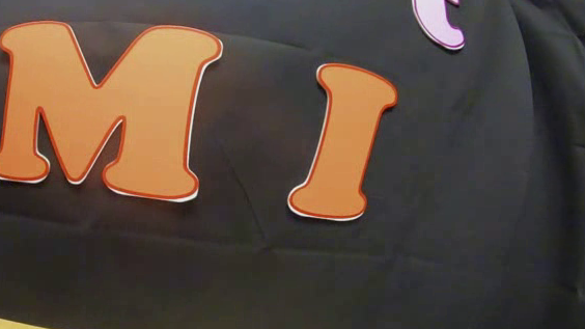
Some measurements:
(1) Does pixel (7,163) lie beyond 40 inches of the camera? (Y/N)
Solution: N
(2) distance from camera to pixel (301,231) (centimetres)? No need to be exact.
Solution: It's roughly 59 centimetres from the lens.
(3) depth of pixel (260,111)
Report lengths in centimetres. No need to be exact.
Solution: Close to 52 centimetres.
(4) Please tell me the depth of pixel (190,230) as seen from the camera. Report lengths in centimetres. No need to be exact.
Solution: Close to 52 centimetres.
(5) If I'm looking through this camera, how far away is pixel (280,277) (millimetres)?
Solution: About 610 millimetres.
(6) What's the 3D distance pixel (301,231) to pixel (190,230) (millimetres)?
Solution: Roughly 200 millimetres.
